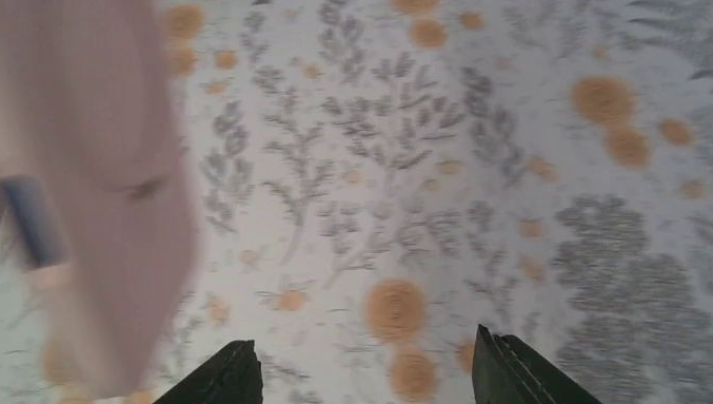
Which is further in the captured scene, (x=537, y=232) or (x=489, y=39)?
(x=489, y=39)

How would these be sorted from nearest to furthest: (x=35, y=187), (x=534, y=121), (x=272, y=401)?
(x=35, y=187) < (x=272, y=401) < (x=534, y=121)

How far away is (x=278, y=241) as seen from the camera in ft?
1.00

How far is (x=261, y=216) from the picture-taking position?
312 millimetres

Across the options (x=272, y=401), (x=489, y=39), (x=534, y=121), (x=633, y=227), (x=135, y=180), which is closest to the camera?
(x=135, y=180)

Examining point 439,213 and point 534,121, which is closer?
point 439,213

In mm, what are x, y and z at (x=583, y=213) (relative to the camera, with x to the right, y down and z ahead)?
(154, 8, 302)

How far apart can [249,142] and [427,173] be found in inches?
5.18

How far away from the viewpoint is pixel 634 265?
0.29m

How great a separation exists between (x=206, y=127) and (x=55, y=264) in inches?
10.44

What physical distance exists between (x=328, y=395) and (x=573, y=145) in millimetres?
239

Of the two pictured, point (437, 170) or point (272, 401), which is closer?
point (272, 401)

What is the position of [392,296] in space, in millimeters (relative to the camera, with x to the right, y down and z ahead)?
(23, 60, 288)

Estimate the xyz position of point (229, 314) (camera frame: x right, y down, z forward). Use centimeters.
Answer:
(-8.1, 7.2, 28.9)

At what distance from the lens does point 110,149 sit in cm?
10.5

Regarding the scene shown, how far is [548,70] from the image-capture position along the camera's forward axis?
345mm

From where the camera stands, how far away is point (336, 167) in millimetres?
323

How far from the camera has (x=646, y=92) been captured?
33.4 centimetres

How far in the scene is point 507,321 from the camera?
27.9cm

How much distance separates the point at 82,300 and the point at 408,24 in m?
0.33

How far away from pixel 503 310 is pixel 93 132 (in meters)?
0.25

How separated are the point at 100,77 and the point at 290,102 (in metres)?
0.25

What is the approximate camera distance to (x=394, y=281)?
29.2 centimetres
